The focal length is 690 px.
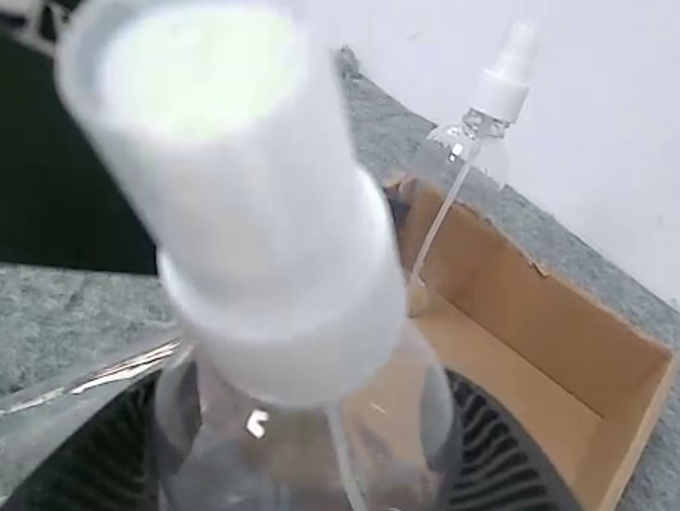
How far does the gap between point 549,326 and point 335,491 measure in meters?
0.27

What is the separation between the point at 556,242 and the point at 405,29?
0.21 m

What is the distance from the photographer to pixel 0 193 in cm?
6.8

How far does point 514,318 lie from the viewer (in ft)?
1.17

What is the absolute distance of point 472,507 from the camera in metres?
0.10

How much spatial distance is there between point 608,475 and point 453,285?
0.14m

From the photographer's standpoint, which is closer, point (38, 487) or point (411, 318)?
point (38, 487)

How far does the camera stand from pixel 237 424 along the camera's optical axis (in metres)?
0.09

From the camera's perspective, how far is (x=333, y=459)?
0.311ft

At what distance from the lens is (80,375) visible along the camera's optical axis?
0.26 metres

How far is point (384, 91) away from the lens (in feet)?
1.89

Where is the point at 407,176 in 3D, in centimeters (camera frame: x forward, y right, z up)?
(33.7, 3.3, 3.8)

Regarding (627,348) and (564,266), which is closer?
(627,348)

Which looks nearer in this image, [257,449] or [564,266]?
[257,449]

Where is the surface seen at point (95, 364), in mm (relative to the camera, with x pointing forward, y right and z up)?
(263, -94, -42)

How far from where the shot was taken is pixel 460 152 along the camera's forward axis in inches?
12.36

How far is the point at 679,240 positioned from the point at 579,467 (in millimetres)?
207
